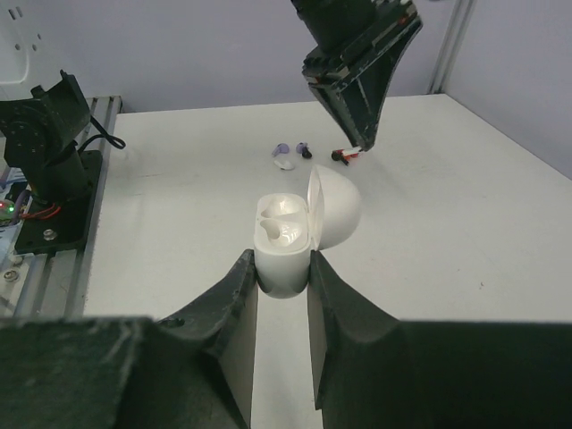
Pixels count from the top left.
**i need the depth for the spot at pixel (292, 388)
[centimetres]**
28.7

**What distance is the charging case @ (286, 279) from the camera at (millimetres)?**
123

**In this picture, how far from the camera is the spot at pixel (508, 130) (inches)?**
26.7

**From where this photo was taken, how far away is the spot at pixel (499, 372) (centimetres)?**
3.1

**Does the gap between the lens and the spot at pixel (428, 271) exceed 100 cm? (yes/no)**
no

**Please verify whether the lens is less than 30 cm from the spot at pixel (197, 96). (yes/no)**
no

